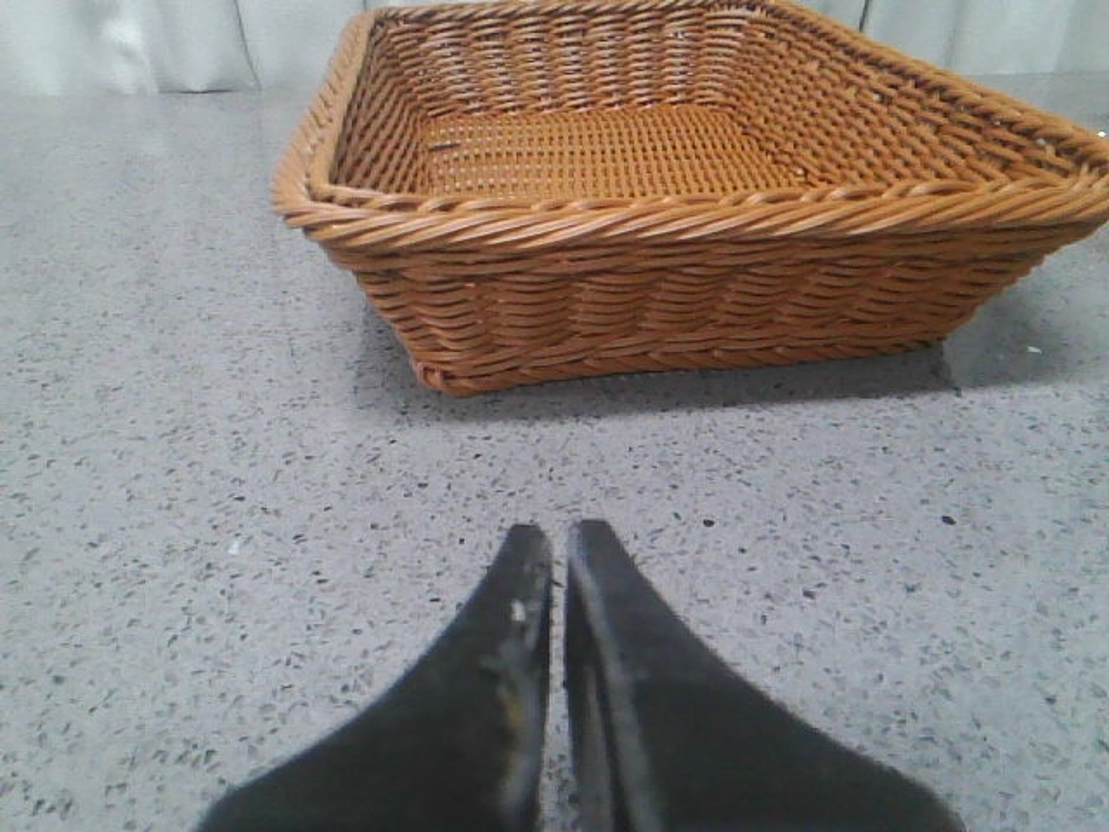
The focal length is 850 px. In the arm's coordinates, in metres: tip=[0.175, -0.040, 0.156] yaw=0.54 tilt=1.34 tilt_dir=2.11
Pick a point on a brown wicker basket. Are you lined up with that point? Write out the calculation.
Brown wicker basket: at (834, 229)
Where the gripper would land, going straight down: below the image
Error right in the image ≈ 0.069 m
Error up in the image ≈ 0.117 m
Image right, in the arm's axes = (cos(yaw), sin(yaw)) = (cos(0.54), sin(0.54)) = (0.858, 0.514)
Image up, in the arm's axes = (-sin(yaw), cos(yaw)) = (-0.514, 0.858)
Move = error right × image right + error up × image up = 0.069 × (0.858, 0.514) + 0.117 × (-0.514, 0.858) = (-0.001, 0.136) m
New position = tip + move = (0.175, -0.040) + (-0.001, 0.136) = (0.174, 0.096) m
Length of the move = √((-0.001)² + 0.136²) = 0.136 m
Lined up (within 0.02 m)? 0.136 ≥ 0.02, so no
